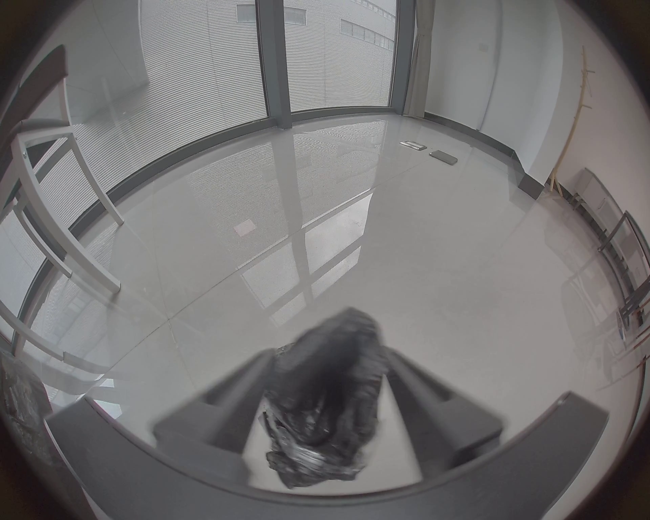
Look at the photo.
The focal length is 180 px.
Estimate the camera's range to the surface at <356, 121>. Report lengths in cm. Digits only. -> 106
Estimate the camera's range to the surface at <375, 238>. Report lengths in cm. Digits only. -> 33
Estimate the camera's range to the surface at <215, 154>. Report lengths in cm. Digits only. -> 69
Estimate the camera's range to the surface at <248, 179>. Report lengths in cm. Digits only. -> 49
Estimate the camera's range to the surface at <442, 214>. Report lengths in cm. Digits only. -> 38
Estimate the camera's range to the surface at <175, 274>. Report lengths in cm. Digits only. -> 28
What's the as-the-crow-flies distance from the surface at <215, 154> to the surface at <248, 179>? Report lengths in cm. Digits only. -> 44
Any idea how far the surface at <472, 186> is from the surface at <375, 238>? Report lengths in cm. Digits only. -> 54
